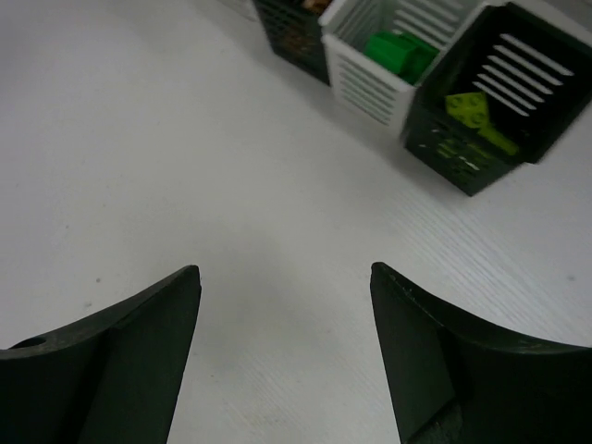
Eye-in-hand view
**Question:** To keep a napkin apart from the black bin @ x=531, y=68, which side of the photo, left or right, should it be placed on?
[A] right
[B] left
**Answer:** [B] left

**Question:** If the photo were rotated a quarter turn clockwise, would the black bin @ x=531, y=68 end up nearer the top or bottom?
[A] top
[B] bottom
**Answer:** [B] bottom

